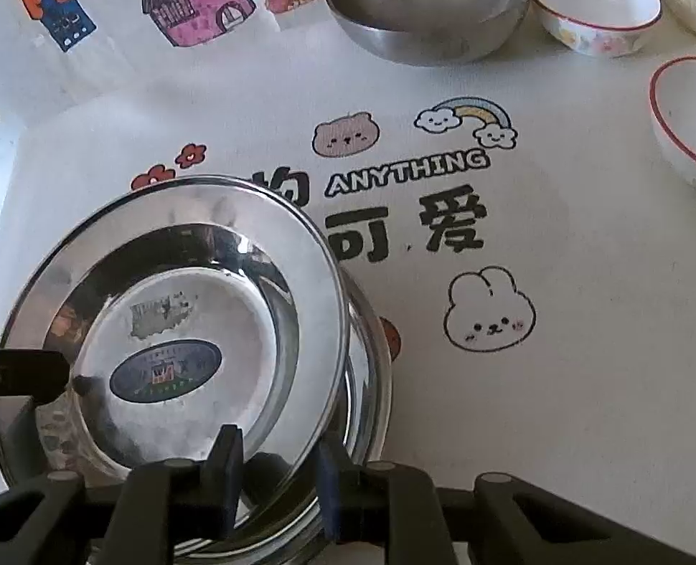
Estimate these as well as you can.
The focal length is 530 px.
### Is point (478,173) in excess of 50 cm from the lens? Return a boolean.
False

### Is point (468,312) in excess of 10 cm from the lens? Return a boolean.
True

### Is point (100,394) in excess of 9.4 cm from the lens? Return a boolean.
True

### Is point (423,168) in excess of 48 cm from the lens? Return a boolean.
False

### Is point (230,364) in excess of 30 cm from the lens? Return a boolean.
False

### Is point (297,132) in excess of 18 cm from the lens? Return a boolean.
True

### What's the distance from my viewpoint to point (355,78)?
32.3 cm

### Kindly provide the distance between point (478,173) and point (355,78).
11.2 cm

